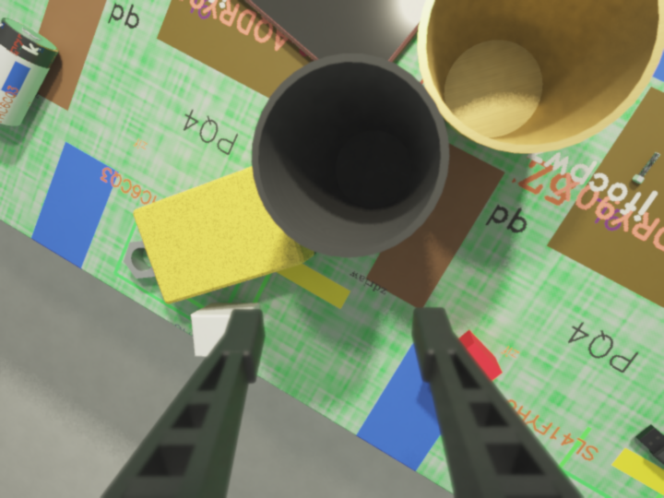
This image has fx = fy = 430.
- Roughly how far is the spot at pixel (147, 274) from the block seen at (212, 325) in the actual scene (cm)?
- It's about 6.5 centimeters.
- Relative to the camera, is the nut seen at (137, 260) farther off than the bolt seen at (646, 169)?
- yes
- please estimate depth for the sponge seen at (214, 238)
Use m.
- The sponge seen at (214, 238) sits about 0.261 meters away.
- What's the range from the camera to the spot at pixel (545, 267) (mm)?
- It's 261 millimeters away.
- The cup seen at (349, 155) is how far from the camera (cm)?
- Somewhere near 27.0 centimeters.
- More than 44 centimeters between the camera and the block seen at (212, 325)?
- no
